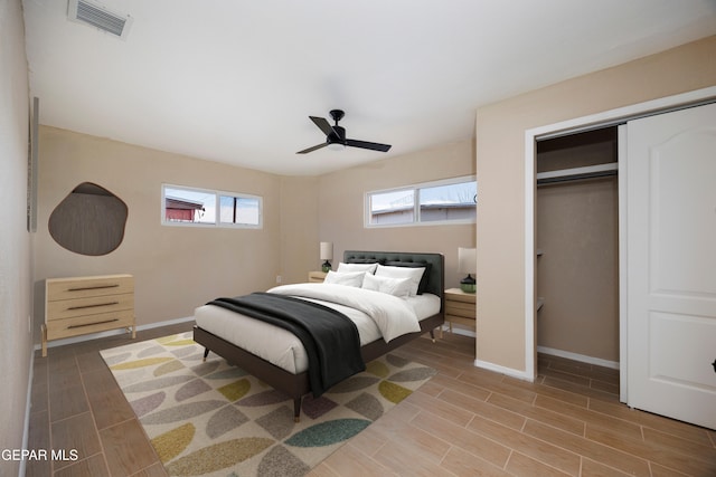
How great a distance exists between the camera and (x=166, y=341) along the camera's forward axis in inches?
143

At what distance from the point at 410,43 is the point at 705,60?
6.69ft

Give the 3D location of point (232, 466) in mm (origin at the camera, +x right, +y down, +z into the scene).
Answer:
(-721, 1308, 1656)

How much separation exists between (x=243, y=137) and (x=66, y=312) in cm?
286

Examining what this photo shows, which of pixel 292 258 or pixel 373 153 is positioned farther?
pixel 292 258

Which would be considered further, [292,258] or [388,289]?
[292,258]

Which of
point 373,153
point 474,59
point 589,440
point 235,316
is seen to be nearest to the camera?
point 589,440

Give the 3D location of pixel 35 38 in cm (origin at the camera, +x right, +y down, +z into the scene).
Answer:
(-221, -137, 198)

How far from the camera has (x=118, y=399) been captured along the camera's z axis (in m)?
2.33

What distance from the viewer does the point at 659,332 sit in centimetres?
214

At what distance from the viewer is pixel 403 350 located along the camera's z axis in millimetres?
3430

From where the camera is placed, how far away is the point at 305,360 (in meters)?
2.07

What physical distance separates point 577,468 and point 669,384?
1.14m

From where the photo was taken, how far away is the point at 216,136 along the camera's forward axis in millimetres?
3797

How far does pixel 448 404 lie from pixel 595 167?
8.45 feet

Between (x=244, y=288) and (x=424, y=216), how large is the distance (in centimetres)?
351

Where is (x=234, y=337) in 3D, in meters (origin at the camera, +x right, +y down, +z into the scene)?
(-1.08, 0.87, 2.52)

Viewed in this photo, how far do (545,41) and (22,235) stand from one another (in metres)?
3.81

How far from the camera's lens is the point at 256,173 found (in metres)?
5.54

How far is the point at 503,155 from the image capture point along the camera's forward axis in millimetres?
2801

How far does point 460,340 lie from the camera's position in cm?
377

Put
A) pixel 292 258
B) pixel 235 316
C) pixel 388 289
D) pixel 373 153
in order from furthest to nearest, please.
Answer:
pixel 292 258 → pixel 373 153 → pixel 388 289 → pixel 235 316

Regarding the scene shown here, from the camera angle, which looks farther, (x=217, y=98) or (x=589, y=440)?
(x=217, y=98)
